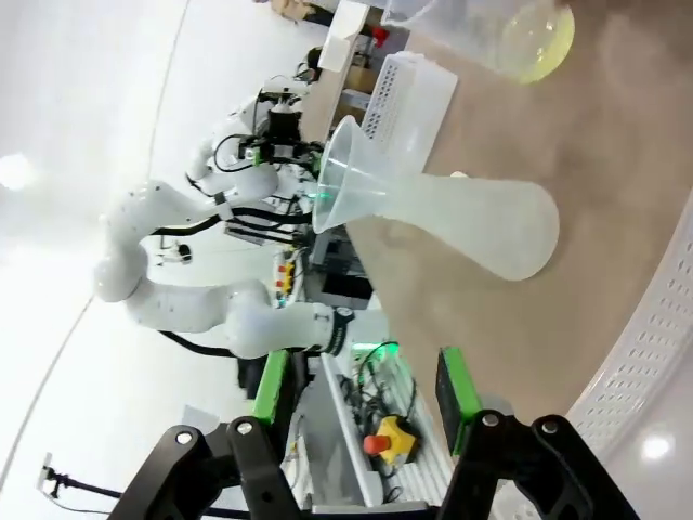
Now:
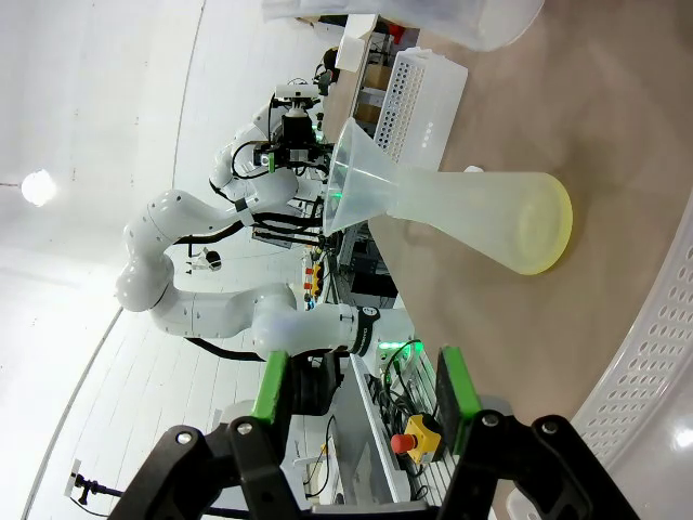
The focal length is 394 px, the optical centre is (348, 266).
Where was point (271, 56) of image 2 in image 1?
[252, 52]
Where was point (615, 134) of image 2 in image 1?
[606, 149]
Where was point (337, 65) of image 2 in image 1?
[320, 64]
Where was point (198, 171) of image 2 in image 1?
[173, 163]
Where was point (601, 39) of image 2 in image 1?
[597, 56]
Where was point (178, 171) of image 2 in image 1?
[153, 162]
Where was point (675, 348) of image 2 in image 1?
[660, 355]
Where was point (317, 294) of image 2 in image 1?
[289, 292]
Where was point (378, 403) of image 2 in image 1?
[350, 403]
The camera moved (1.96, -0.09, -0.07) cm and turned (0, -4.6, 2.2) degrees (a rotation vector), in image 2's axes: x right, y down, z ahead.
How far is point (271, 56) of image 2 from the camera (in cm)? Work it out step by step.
Match in image 1: (252, 52)
Lens distortion: too large to triangulate
Depth ≈ 389.2 cm
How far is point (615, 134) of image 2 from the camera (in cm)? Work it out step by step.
Match in image 1: (606, 149)
Lens distortion: too large to triangulate
Depth ≈ 27.7 cm
